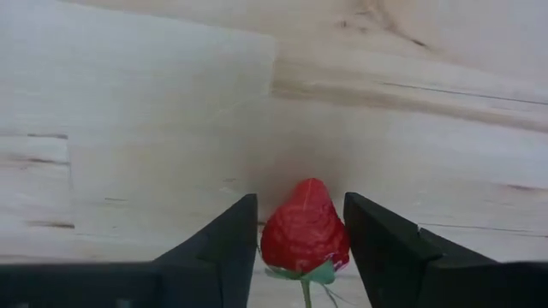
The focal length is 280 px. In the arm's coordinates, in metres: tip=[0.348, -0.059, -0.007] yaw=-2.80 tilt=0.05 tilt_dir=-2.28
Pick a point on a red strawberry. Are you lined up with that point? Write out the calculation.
Red strawberry: at (305, 227)
Spot straight below the gripper: (302, 203)
Gap right in the picture ≈ -0.002 m
Gap up in the picture ≈ 0.001 m
Picture right, in the arm's axes = (cos(yaw), sin(yaw)) = (cos(-2.80), sin(-2.80)) = (-0.942, -0.335)
Picture up, in the arm's axes = (-sin(yaw), cos(yaw)) = (0.335, -0.942)
Move = gap right · picture right + gap up · picture up = -0.002 · (-0.942, -0.335) + 0.001 · (0.335, -0.942) = (0.002, 0.000) m
Goal = tip + move = (0.348, -0.059) + (0.002, 0.000) = (0.350, -0.059) m
Distance to move = √(0.002² + 0.000²) = 0.002 m
Lined up (within 0.02 m)? 0.002 < 0.02, so yes
